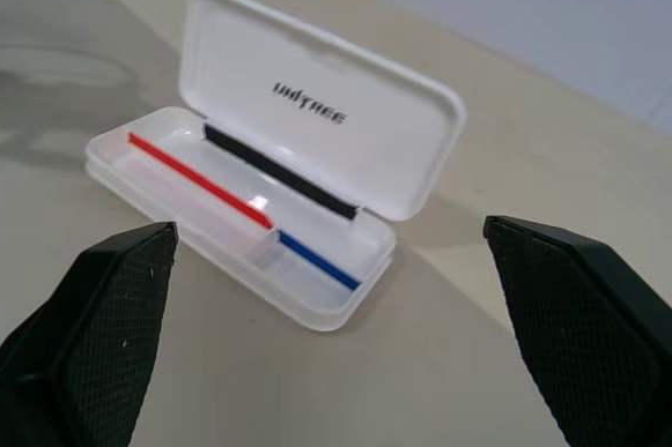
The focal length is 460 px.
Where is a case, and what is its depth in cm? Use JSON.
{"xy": [308, 141], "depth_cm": 30.8}
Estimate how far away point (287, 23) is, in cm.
27.8
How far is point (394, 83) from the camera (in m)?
0.260
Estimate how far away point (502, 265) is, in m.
0.095
